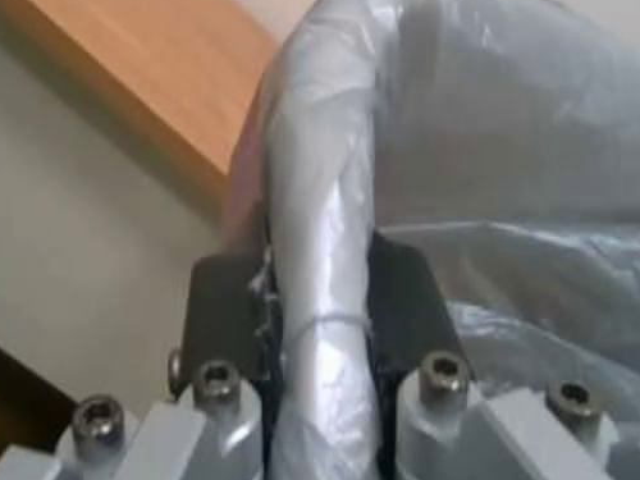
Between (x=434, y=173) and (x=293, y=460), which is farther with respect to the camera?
(x=434, y=173)

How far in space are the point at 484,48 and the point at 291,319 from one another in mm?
91

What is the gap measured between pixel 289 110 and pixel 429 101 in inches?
2.29

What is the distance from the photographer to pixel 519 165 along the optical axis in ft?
0.633

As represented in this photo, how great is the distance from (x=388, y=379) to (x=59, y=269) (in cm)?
31.2

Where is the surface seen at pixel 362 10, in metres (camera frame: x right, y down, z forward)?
(0.010, -0.041, 0.147)

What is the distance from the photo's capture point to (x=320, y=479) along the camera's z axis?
100mm

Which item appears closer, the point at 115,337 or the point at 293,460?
the point at 293,460

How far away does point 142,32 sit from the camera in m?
0.381

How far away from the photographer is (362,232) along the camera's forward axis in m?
0.121

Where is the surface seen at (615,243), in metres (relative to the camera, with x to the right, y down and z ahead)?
(0.092, 0.000, 0.207)

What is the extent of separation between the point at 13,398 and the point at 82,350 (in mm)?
307

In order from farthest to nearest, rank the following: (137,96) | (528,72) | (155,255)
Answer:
(155,255) → (137,96) → (528,72)

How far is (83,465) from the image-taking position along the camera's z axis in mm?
91

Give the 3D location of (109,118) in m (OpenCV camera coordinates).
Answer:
(-0.118, -0.051, 0.337)

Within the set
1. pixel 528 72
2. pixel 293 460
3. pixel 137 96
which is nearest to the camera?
pixel 293 460

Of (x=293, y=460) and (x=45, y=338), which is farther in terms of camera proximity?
(x=45, y=338)

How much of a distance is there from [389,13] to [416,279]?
0.175 ft

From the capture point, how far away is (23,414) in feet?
2.081

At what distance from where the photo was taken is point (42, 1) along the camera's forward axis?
30.3 centimetres

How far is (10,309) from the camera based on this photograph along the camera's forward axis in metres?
0.374

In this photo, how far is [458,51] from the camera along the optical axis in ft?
0.552

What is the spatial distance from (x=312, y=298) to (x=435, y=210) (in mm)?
94
